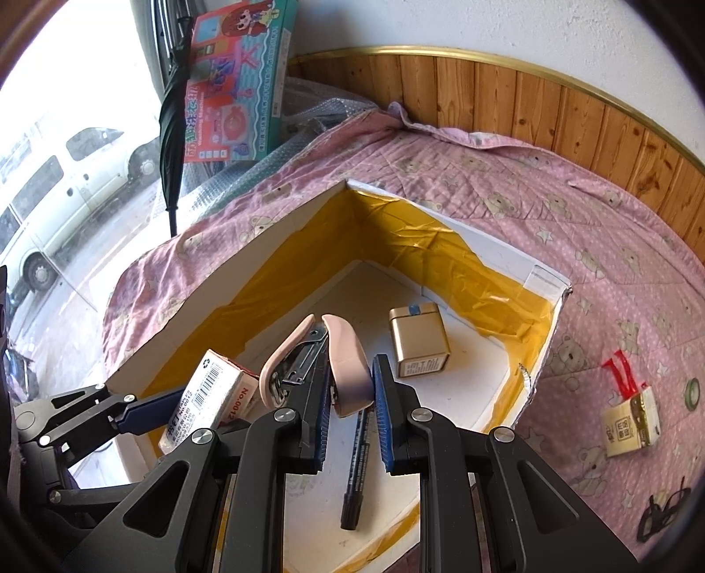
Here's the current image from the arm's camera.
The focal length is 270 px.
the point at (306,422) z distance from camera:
3.0 inches
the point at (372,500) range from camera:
7.1 inches
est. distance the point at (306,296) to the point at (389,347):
4.2 inches
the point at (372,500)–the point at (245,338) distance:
7.7 inches
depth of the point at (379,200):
9.4 inches
